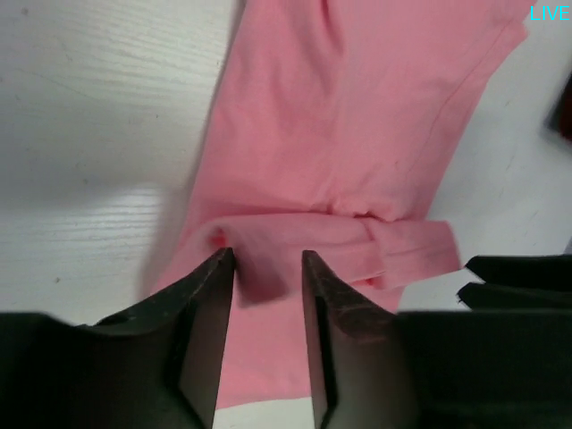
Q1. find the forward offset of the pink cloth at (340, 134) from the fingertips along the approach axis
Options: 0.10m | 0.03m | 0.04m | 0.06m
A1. 0.10m

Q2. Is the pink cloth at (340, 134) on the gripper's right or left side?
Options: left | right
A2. right

